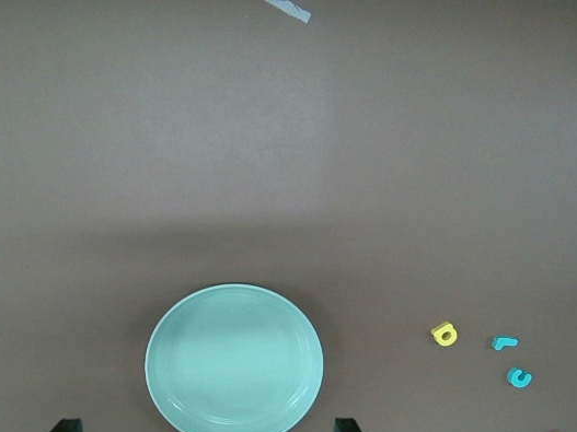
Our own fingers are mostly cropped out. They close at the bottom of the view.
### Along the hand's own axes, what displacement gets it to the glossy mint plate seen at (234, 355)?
right 0.8 cm, down 6.9 cm, forward 32.1 cm

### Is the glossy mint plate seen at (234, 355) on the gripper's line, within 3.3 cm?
no

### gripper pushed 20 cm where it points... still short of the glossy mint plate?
yes

